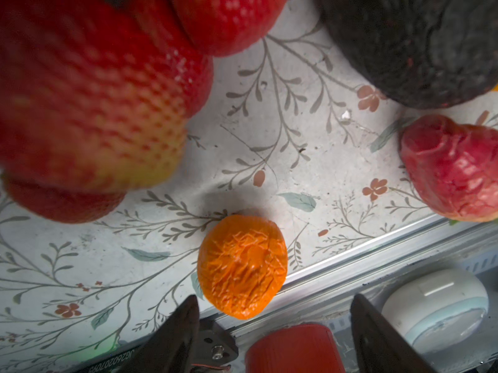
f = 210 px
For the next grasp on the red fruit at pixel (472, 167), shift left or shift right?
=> right
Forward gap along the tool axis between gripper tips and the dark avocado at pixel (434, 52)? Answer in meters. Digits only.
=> 0.013
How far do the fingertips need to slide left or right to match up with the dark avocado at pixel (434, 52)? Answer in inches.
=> right by 2.0
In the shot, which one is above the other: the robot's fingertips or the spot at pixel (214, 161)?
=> the spot at pixel (214, 161)
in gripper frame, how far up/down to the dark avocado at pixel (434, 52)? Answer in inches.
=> up by 3.7
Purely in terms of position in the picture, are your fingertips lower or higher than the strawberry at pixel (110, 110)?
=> lower
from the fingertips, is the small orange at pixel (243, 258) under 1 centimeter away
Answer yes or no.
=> no
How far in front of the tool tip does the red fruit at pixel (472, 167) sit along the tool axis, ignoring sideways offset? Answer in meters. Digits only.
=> 0.031
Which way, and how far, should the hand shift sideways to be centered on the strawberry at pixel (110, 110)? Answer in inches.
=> left by 1.1
